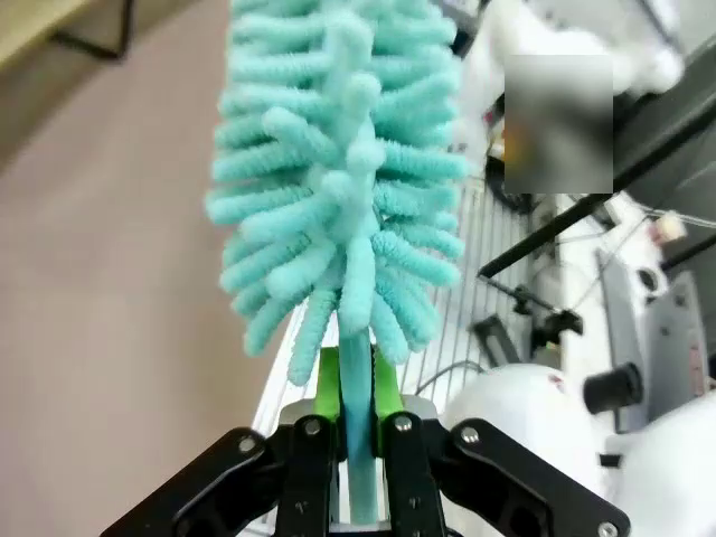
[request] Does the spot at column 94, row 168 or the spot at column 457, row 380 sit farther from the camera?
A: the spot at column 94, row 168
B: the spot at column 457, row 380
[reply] B
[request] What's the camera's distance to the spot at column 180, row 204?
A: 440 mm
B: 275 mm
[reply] A
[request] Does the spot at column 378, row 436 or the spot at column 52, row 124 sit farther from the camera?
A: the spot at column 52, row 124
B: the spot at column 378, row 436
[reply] A
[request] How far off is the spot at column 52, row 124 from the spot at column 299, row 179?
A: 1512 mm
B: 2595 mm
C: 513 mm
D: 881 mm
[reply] C
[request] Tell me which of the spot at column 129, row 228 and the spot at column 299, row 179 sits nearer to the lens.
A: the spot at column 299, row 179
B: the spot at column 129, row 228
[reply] A
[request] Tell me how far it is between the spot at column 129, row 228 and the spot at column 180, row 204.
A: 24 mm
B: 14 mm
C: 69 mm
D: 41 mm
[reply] C
